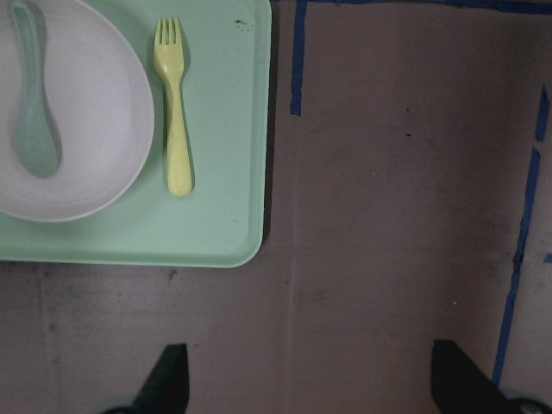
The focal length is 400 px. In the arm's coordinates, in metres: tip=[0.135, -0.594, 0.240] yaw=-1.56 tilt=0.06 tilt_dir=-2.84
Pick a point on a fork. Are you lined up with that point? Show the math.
Fork: at (167, 49)
Where the gripper would land: (286, 230)
Offset right in the image: about -0.102 m
Offset up in the image: about 0.168 m
Image right, in the arm's axes = (cos(yaw), sin(yaw)) = (cos(-1.56), sin(-1.56)) = (0.011, -1.000)
Image up, in the arm's axes = (-sin(yaw), cos(yaw)) = (1.000, 0.011)
Move = offset right * image right + offset up * image up = -0.102 * (0.011, -1.000) + 0.168 * (1.000, 0.011) = (0.167, 0.104) m
New position = tip + move = (0.135, -0.594) + (0.167, 0.104) = (0.302, -0.490) m
Distance to move = sqrt(0.167^2 + 0.104^2) = 0.197 m
Lined up (within 0.02 m)? 0.197 >= 0.02, so no
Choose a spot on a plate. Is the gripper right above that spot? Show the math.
Plate: at (97, 85)
Where the gripper would land: (286, 230)
Offset right in the image: about -0.170 m
Offset up in the image: about 0.140 m
Image right, in the arm's axes = (cos(yaw), sin(yaw)) = (cos(-1.56), sin(-1.56)) = (0.011, -1.000)
Image up, in the arm's axes = (-sin(yaw), cos(yaw)) = (1.000, 0.011)
Move = offset right * image right + offset up * image up = -0.170 * (0.011, -1.000) + 0.140 * (1.000, 0.011) = (0.138, 0.172) m
New position = tip + move = (0.135, -0.594) + (0.138, 0.172) = (0.273, -0.422) m
Distance to move = sqrt(0.138^2 + 0.172^2) = 0.221 m
Lined up (within 0.02 m)? 0.221 >= 0.02, so no
